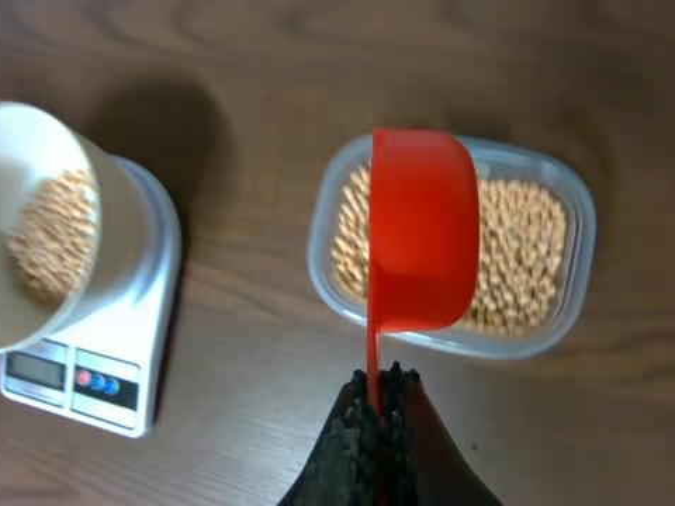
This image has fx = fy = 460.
Looking through the camera, the surface at (612, 259) is about 29.9cm away.
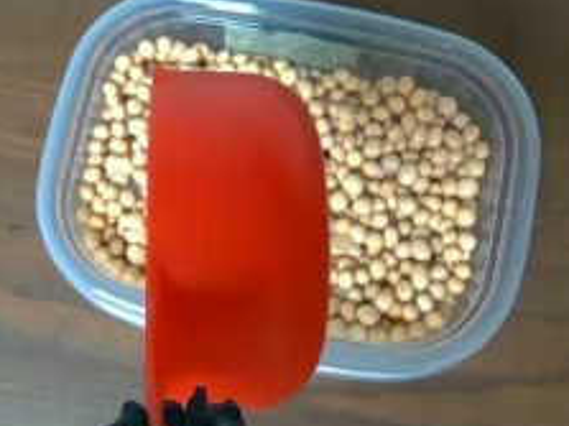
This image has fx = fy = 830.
Looking through the camera, the surface at (1, 406) is about 33.0cm away.
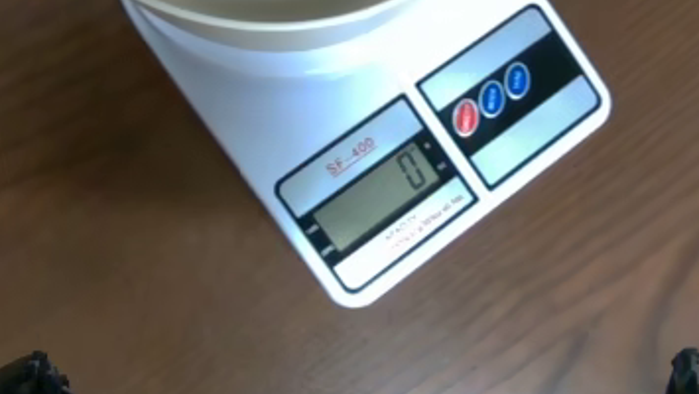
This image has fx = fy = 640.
Looking through the camera, the surface at (347, 331) is about 27.1cm away.
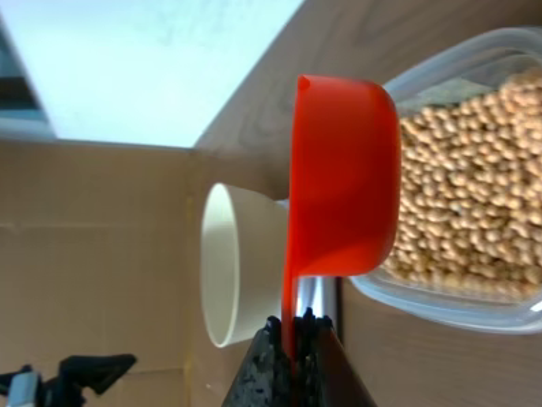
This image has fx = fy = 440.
Looking through the camera, the surface at (280, 179) is about 58.7cm away.
